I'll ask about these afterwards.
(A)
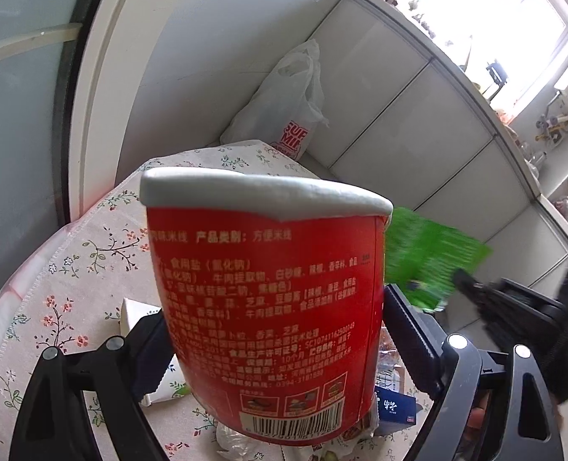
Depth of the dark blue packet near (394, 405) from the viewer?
23.0 centimetres.
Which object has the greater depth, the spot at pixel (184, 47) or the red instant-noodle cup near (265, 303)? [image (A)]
The spot at pixel (184, 47).
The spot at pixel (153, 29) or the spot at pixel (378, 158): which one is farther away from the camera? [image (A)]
The spot at pixel (378, 158).
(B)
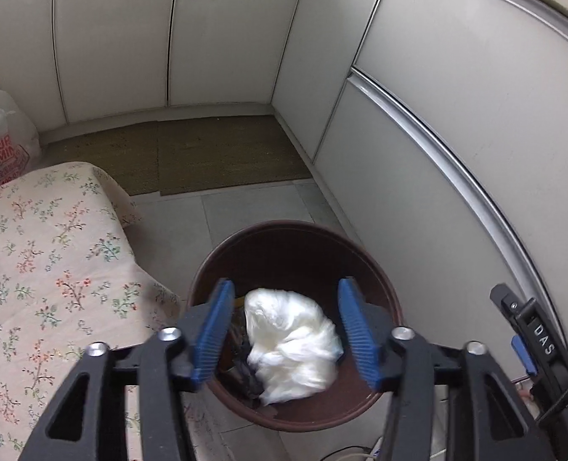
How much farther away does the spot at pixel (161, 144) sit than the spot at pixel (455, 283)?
41.2 centimetres.
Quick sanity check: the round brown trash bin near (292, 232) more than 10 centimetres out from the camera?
Yep.
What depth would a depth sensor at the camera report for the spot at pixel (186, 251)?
58.9 centimetres.
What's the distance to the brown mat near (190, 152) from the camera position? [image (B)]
78.3 centimetres.
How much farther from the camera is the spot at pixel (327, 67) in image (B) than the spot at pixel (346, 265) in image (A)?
50.4 centimetres.
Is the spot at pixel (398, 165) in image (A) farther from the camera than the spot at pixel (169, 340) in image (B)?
Yep.
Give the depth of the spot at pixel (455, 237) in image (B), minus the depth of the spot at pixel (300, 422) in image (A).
29.0 centimetres.
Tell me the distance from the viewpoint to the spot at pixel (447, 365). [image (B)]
6.3 centimetres.
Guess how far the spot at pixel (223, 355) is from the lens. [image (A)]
6.5 centimetres.
